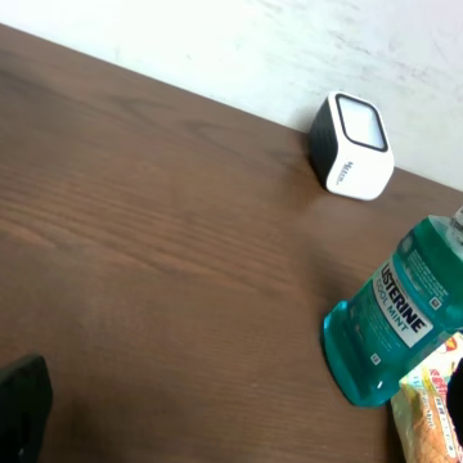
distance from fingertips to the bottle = 0.184 m.
